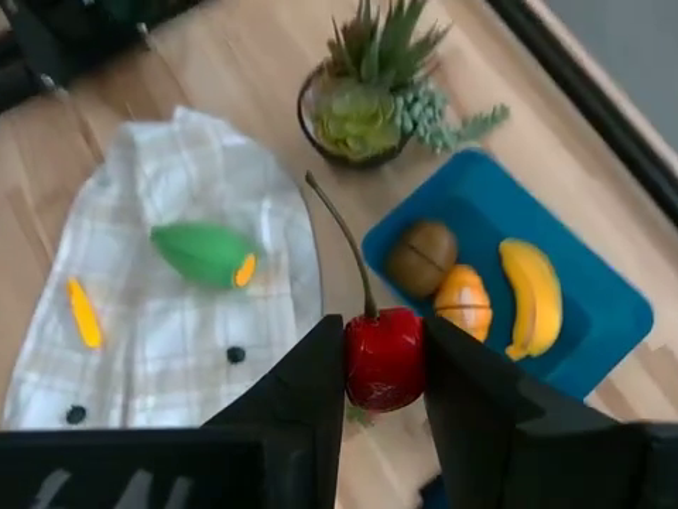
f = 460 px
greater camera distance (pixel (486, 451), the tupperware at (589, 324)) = The tupperware at (589, 324).
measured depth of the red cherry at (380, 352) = 0.093 metres.
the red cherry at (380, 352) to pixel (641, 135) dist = 0.416 metres.
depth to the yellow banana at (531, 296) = 0.355 metres.
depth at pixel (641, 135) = 0.396 metres.
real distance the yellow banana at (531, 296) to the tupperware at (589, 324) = 0.067 metres.
